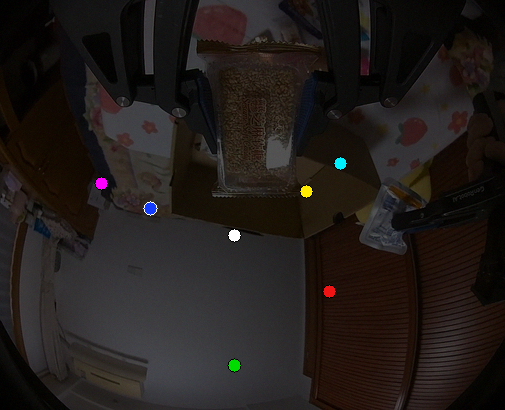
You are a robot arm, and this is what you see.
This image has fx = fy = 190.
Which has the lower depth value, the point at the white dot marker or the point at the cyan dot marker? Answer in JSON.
{"answer": "point at the cyan dot marker"}

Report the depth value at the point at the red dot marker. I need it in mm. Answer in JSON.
{"answer_mm": 1093}

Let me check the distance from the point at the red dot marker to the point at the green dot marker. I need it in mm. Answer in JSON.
{"answer_mm": 1425}

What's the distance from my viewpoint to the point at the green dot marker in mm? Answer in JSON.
{"answer_mm": 1498}

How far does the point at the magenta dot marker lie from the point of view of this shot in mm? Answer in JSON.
{"answer_mm": 956}

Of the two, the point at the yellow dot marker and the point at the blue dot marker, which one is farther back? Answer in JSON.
{"answer": "point at the blue dot marker"}

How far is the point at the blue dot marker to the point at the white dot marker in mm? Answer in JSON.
{"answer_mm": 1191}

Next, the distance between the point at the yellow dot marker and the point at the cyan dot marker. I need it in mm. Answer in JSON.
{"answer_mm": 226}

